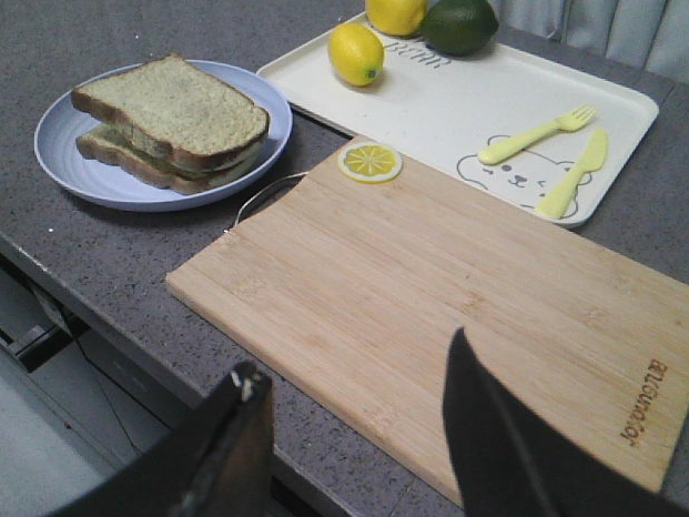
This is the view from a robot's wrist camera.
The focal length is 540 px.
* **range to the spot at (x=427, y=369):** 13.7 in
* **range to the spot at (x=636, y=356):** 14.2 in
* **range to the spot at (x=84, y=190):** 18.3 in
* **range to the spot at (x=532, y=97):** 24.0 in
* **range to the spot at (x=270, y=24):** 28.0 in
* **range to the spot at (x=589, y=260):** 16.5 in
